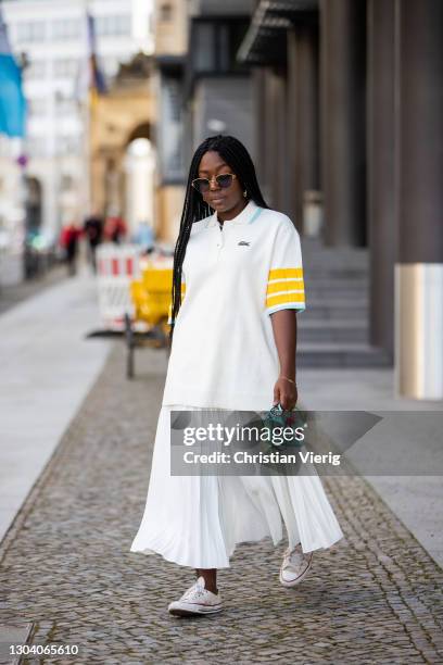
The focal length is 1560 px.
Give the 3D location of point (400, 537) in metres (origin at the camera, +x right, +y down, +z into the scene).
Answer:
(0.83, 0.95, 7.23)

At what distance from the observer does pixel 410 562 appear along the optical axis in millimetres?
6660

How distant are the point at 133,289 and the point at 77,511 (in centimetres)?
851

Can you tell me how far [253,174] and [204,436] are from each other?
3.20ft

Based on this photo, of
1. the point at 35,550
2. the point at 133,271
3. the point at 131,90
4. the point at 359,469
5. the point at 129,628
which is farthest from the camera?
the point at 131,90

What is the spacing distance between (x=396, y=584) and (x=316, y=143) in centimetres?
2419

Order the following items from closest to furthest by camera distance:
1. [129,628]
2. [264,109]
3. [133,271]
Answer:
[129,628], [133,271], [264,109]

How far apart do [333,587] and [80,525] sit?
1.89 m

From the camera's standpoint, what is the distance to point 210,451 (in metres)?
5.64

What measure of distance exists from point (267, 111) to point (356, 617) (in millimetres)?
32970

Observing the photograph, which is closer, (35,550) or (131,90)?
(35,550)

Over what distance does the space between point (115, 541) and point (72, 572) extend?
26.6 inches

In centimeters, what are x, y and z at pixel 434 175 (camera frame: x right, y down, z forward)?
(179, -132, 1309)

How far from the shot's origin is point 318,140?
30203mm

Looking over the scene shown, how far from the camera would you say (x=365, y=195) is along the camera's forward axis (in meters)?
24.6

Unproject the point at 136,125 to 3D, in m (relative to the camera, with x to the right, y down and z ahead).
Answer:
(-4.17, -10.13, 76.19)

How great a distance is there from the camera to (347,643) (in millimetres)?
5352

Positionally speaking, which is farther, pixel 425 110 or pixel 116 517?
pixel 425 110

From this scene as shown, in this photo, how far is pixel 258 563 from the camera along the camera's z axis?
22.1 feet

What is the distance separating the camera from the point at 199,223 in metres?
5.79

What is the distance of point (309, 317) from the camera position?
1825cm

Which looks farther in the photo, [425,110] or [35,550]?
[425,110]

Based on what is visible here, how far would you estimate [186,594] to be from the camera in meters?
5.77
